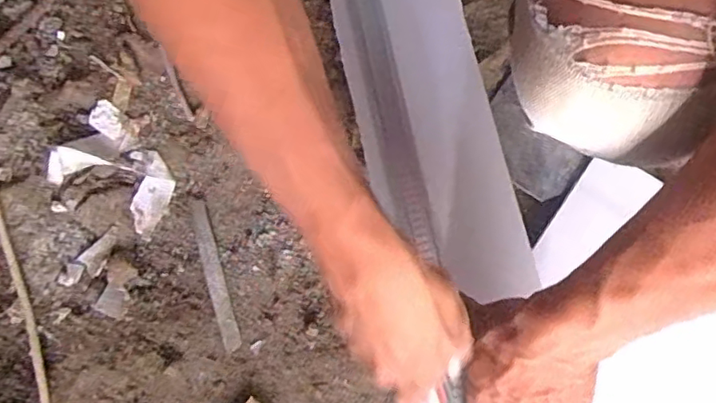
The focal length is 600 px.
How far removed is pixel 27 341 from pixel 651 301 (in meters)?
0.508

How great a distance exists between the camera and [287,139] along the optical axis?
10.82 inches

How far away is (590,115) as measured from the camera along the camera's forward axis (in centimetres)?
27.3

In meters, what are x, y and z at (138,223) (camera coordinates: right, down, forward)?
(-0.200, 0.020, 0.551)

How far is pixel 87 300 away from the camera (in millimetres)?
538

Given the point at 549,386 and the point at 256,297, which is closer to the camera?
the point at 549,386

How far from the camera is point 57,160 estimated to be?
0.538 meters

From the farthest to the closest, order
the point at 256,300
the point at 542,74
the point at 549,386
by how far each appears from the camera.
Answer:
the point at 256,300, the point at 549,386, the point at 542,74

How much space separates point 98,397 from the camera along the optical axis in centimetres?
51.6

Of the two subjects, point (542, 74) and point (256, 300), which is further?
point (256, 300)

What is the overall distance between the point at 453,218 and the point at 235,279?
197 millimetres

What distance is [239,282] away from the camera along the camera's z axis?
0.530 m

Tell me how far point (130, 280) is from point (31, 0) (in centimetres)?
30.2

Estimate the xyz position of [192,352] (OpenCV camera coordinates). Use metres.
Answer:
(-0.141, 0.128, 0.513)

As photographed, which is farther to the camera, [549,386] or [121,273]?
[121,273]

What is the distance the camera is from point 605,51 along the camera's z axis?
25.5 centimetres

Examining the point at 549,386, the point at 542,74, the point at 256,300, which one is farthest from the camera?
the point at 256,300

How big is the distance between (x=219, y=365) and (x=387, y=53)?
0.306 m

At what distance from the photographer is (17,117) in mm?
561

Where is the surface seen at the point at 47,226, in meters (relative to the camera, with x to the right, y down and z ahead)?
(-0.286, 0.023, 0.555)

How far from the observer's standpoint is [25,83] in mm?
562

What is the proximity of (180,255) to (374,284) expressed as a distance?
11.52 inches

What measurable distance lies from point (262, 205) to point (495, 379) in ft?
0.856
